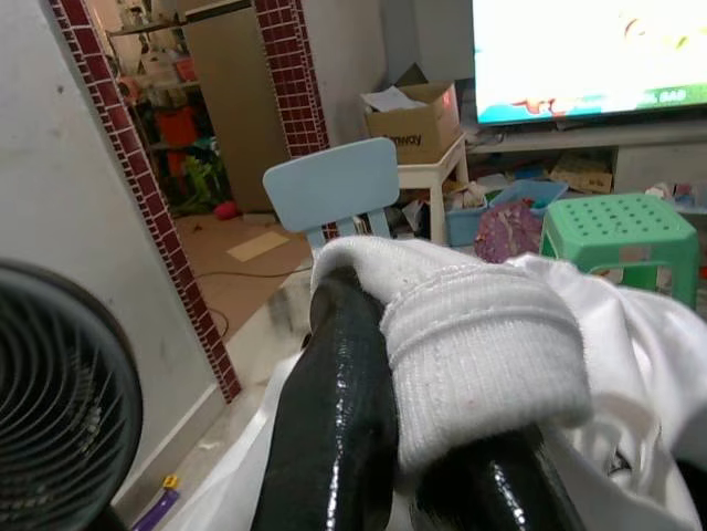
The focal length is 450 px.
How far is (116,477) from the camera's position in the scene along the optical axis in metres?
0.379

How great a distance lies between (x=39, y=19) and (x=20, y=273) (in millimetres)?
783

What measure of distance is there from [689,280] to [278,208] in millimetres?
963

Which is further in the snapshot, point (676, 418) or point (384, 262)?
point (676, 418)

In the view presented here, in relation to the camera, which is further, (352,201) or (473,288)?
(352,201)

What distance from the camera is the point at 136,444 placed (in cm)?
38.2

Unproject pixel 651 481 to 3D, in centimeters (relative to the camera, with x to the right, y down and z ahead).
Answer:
(14.2, 10.5, 21.8)

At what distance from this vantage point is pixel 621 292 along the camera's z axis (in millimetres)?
365

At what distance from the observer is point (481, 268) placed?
65 millimetres

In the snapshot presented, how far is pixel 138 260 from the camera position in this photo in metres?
1.047

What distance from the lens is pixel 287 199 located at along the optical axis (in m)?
1.198

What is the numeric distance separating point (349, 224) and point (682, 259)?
0.773 m

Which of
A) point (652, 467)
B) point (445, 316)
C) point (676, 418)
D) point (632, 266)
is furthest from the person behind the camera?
point (632, 266)

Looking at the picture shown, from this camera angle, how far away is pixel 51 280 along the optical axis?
350 mm

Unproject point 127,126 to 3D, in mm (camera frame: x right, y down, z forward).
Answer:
(-515, -310, 996)

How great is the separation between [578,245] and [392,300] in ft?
3.300

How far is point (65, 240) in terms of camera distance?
0.897 metres

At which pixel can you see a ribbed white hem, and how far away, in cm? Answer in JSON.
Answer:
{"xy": [476, 355], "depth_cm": 5.7}
